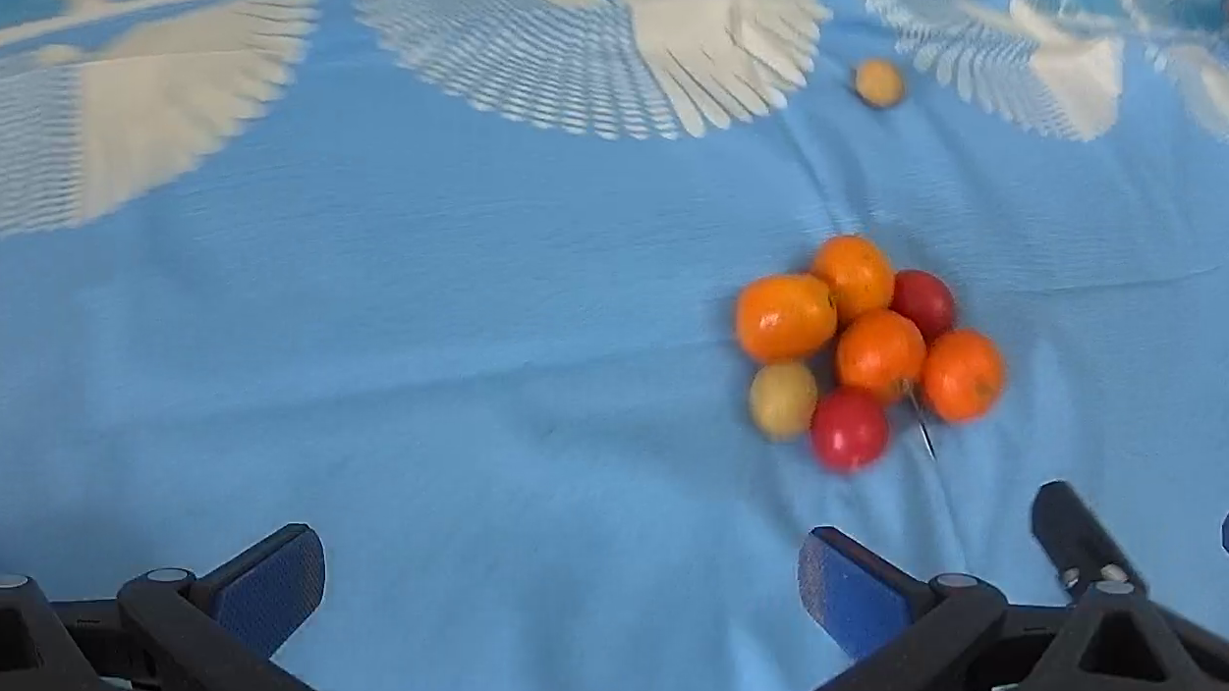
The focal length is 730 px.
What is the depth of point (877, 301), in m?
0.272
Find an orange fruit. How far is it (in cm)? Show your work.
Position in the image: (785, 318)
Endpoints: (780, 276), (789, 361)
Span in pixels = √((789 - 780)² + (361 - 276)²) = 85 px
Physical span ≈ 3.2 cm
Distance = focal length · physical span / span in pixels = 730 · 3.2 / 85 = 27.5 cm
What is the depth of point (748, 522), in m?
0.248
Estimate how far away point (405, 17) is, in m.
0.356
